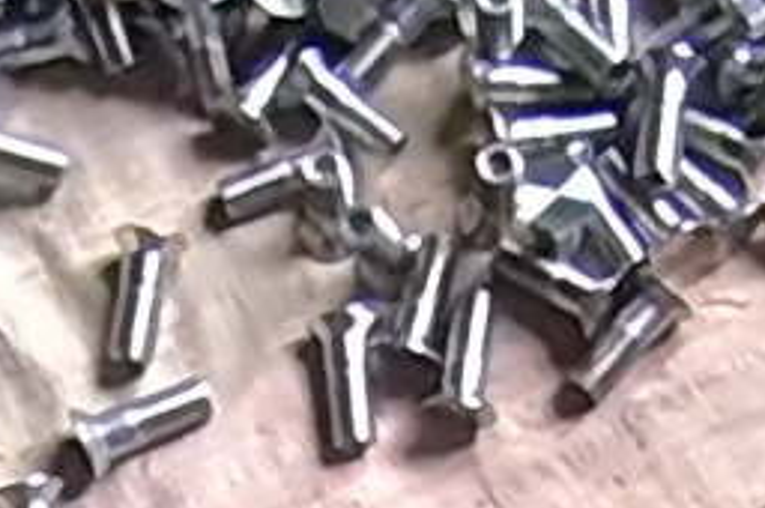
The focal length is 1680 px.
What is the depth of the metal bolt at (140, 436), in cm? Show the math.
Edge pixels: (80, 453), (210, 387)
Physical size ≈ 3.7 cm
Apparent size = √((210 − 80)² + (453 − 387)²) = 146 px
Distance from the camera = focal length × physical size ÷ apparent size = 1680 × 3.7 ÷ 146 = 42.6 cm
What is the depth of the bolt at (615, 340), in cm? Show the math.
Edge pixels: (674, 290), (558, 412)
Physical size ≈ 4.4 cm
Apparent size = √((674 − 558)² + (412 − 290)²) = 168 px
Distance from the camera = focal length × physical size ÷ apparent size = 1680 × 4.4 ÷ 168 = 44.0 cm
